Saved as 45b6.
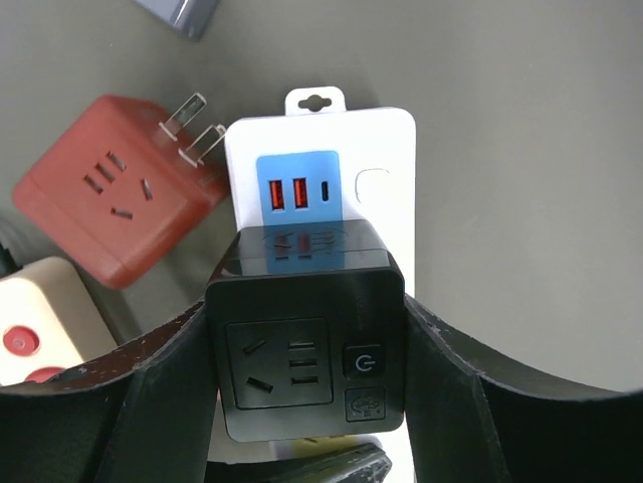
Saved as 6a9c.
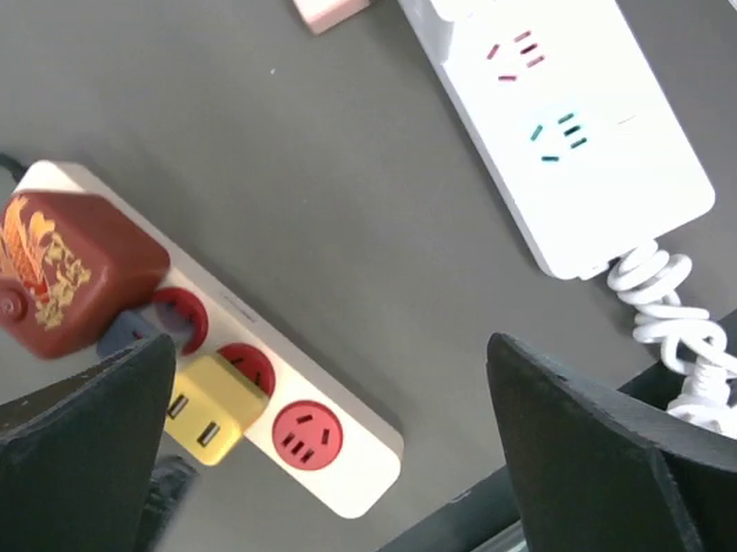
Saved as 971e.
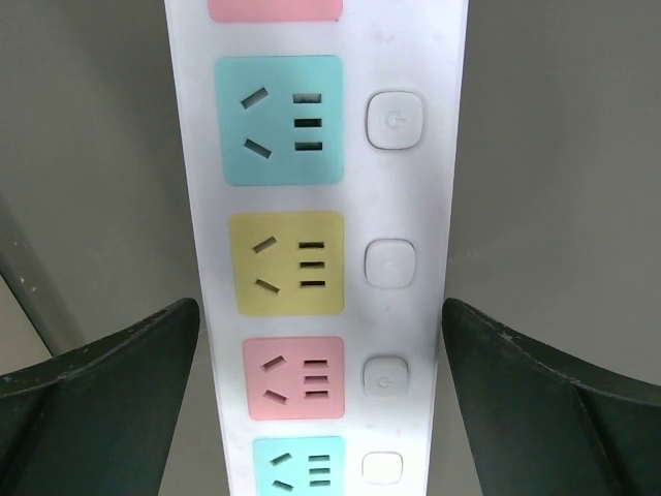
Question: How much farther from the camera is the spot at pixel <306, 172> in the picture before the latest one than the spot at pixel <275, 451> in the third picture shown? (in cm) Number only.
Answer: 15.4

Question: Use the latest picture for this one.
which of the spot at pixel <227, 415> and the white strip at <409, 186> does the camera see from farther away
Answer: spot at pixel <227, 415>

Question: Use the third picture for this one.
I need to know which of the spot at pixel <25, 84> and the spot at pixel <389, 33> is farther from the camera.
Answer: spot at pixel <25, 84>

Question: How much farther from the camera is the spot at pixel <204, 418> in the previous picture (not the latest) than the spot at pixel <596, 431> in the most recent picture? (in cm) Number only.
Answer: 16.5

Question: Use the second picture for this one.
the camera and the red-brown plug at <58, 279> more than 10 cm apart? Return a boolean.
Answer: true

